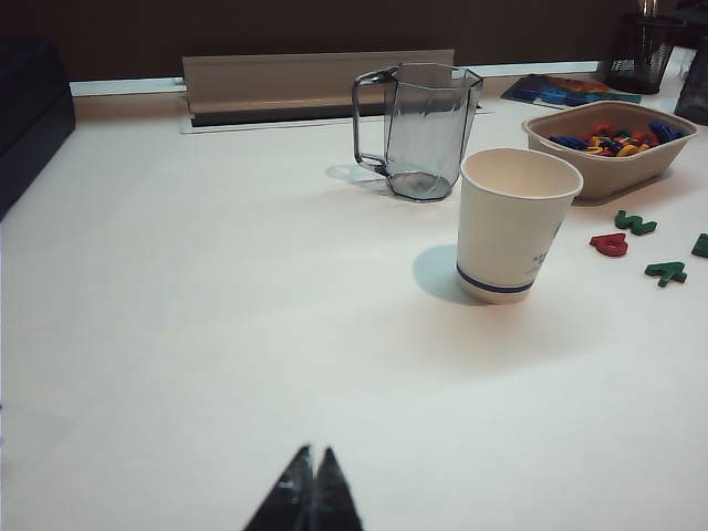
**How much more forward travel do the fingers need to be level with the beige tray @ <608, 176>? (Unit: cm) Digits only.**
36.5

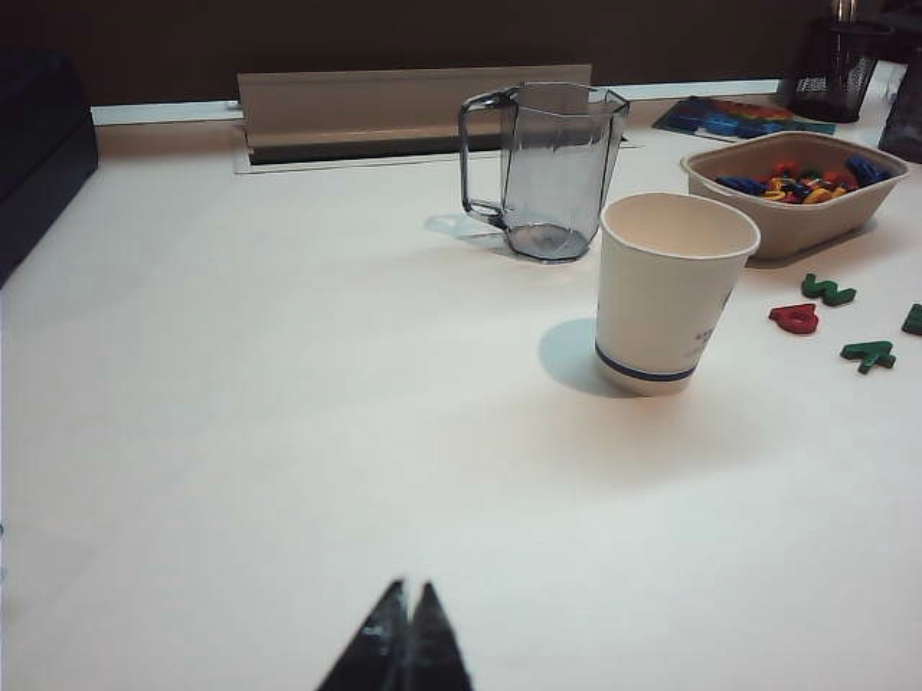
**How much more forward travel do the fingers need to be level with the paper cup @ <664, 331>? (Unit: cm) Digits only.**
21.0

